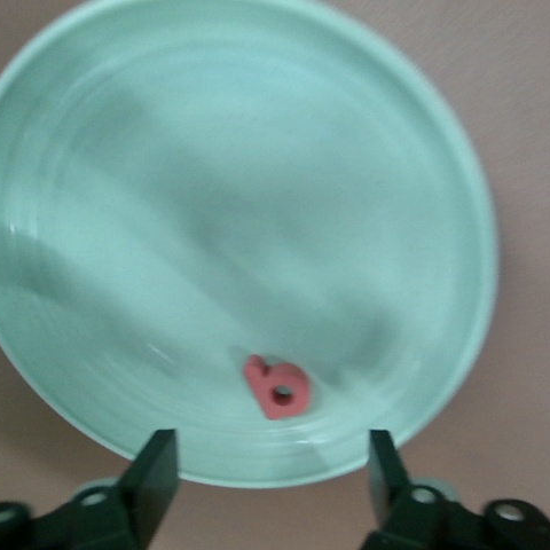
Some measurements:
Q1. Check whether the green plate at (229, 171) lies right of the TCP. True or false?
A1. false

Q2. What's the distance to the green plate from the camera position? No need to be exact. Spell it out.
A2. one hundred seventy millimetres

